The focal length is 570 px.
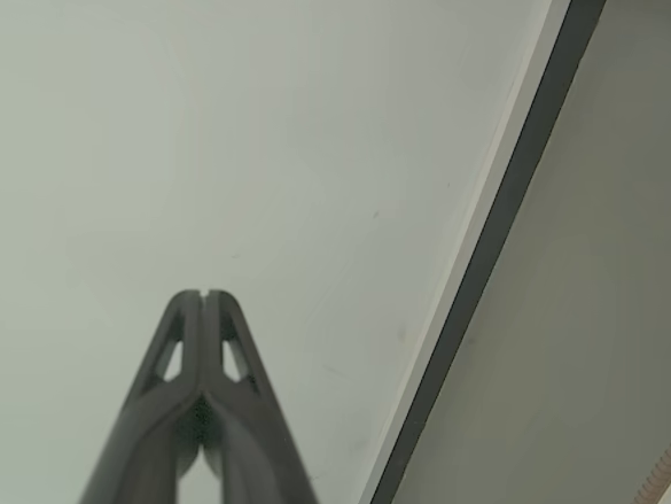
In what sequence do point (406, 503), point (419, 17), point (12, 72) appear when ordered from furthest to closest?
point (406, 503) → point (419, 17) → point (12, 72)

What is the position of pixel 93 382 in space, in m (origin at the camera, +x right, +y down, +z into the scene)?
(-0.374, 0.204, 0.814)

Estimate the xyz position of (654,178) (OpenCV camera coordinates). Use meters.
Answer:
(0.319, -0.074, 0.644)

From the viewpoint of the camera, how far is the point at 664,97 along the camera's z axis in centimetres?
63.8

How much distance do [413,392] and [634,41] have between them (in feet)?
1.885

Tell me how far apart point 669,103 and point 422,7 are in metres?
0.267

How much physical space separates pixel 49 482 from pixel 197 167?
654 millimetres

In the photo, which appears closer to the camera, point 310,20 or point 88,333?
point 310,20

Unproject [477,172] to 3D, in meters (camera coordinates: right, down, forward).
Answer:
(0.181, -0.104, 0.794)

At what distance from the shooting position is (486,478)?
0.861 m

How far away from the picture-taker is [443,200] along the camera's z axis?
2.637 ft

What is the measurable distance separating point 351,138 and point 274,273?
214mm

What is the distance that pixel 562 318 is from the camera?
75.1 cm

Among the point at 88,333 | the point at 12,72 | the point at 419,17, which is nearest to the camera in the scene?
the point at 12,72

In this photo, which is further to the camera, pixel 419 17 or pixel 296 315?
pixel 296 315

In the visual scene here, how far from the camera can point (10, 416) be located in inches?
31.84

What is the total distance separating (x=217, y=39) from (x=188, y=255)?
282 millimetres

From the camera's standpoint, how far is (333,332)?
877mm

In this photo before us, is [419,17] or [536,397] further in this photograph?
[536,397]

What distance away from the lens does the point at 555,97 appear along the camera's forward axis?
2.483ft

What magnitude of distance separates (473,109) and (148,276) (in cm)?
47.0

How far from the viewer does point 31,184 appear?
0.638m

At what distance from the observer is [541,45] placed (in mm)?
714
